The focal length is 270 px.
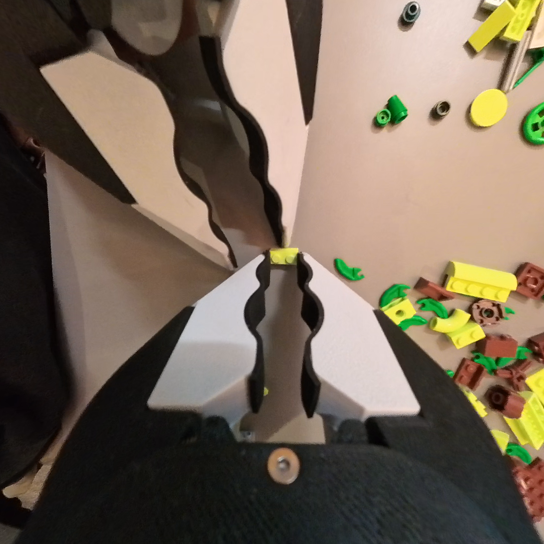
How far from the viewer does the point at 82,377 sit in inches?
7.92

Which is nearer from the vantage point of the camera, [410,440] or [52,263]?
[410,440]

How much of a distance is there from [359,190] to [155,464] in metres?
0.14

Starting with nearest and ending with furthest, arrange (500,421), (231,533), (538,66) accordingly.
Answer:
(231,533) < (538,66) < (500,421)

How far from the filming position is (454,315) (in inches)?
5.84

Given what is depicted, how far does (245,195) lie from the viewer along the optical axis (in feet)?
0.52

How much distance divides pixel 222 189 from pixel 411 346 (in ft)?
0.42

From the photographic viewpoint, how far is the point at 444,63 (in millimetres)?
130

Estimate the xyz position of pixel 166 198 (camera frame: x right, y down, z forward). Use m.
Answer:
(-0.038, -0.027, 0.103)

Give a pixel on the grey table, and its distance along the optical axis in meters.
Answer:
(398,201), 0.146 meters

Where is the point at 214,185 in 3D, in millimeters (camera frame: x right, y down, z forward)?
(-32, -50, 159)

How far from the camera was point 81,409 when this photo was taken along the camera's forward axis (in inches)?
8.19

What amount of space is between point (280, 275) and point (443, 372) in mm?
106

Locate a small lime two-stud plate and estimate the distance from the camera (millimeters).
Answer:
(283,257), 155 millimeters

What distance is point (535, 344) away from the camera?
14.4cm

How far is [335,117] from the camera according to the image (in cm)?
14.2

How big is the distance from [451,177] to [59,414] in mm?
296

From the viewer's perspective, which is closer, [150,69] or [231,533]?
[231,533]

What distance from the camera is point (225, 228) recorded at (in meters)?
0.16
